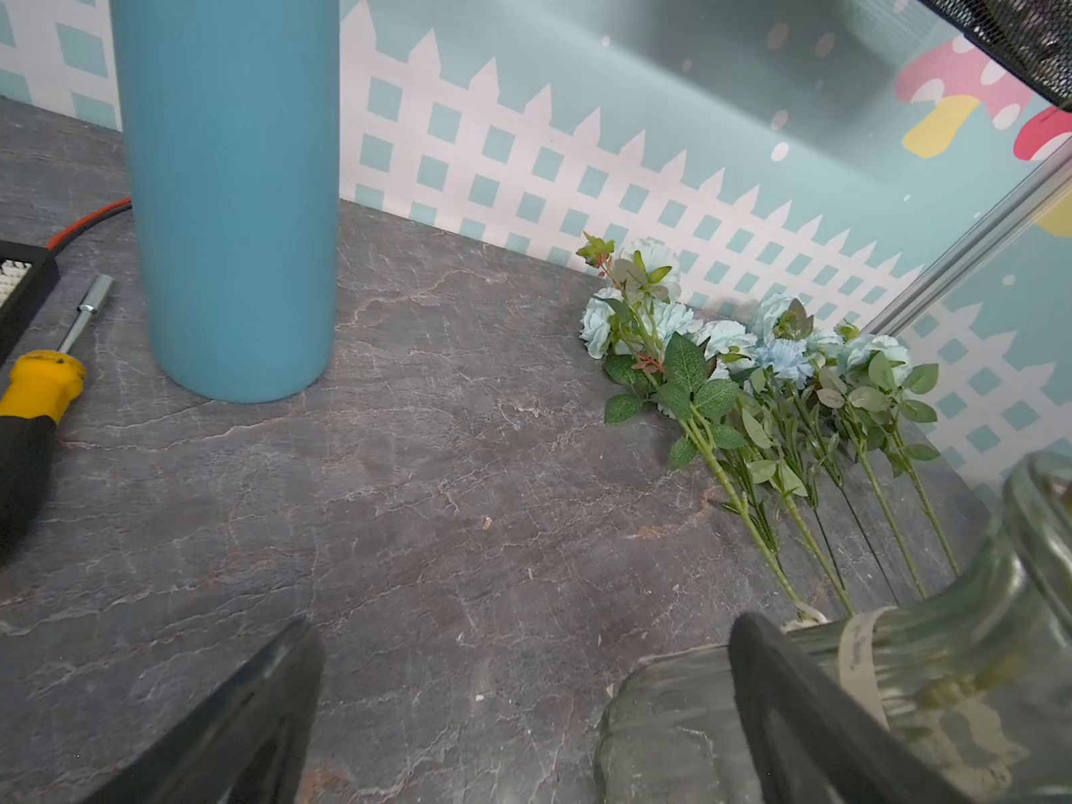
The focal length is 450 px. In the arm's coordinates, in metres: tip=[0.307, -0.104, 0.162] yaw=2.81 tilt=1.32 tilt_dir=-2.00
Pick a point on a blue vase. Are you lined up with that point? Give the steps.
Blue vase: pixel (230, 71)
Where the gripper would land if lowered vertically: (392, 780)
Offset right in the picture ≈ -0.125 m
Offset up in the picture ≈ 0.156 m
Picture right, in the arm's axes = (cos(yaw), sin(yaw)) = (cos(2.81), sin(2.81)) = (-0.946, 0.326)
Picture up, in the arm's axes = (-sin(yaw), cos(yaw)) = (-0.326, -0.946)
Move = offset right * picture right + offset up * picture up = -0.125 * (-0.946, 0.326) + 0.156 * (-0.326, -0.946) = (0.067, -0.188) m
Goal = tip + move = (0.307, -0.104) + (0.067, -0.188) = (0.374, -0.292) m
Distance to move = sqrt(0.067^2 + (-0.188)^2) = 0.200 m
Lined up (within 0.02 m)? 0.200 >= 0.02, so no
